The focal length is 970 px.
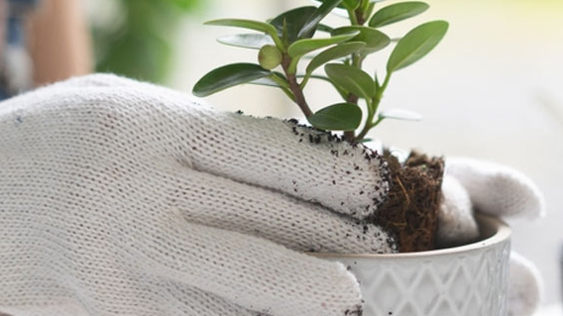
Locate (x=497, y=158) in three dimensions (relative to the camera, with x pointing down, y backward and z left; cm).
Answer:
(0, -377, -84)

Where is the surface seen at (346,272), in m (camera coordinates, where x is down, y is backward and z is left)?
(0.05, -0.43, -0.03)

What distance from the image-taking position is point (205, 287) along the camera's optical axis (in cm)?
44

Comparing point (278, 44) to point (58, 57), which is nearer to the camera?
point (278, 44)

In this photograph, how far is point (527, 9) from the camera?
490cm

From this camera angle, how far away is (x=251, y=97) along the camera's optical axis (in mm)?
2302

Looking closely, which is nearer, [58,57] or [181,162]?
[181,162]

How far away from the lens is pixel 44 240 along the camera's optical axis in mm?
480

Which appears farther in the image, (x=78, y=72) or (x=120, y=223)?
(x=78, y=72)

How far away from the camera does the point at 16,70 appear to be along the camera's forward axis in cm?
96

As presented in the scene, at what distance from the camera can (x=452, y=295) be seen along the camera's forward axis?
459 millimetres

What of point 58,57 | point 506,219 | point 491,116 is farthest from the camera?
point 491,116

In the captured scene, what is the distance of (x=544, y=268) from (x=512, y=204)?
7.91ft

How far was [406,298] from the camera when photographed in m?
0.45

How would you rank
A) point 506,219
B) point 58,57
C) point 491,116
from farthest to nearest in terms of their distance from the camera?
point 491,116
point 58,57
point 506,219

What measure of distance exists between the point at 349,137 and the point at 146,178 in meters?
0.10

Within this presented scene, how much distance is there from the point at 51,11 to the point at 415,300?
2.44ft

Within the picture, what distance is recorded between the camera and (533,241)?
2.99m

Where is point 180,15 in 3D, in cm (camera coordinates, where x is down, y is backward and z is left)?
(-31, -218, 22)

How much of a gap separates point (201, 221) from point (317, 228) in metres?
0.05

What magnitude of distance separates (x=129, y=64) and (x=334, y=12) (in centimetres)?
170

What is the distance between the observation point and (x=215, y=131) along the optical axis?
0.45m

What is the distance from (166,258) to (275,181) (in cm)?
6
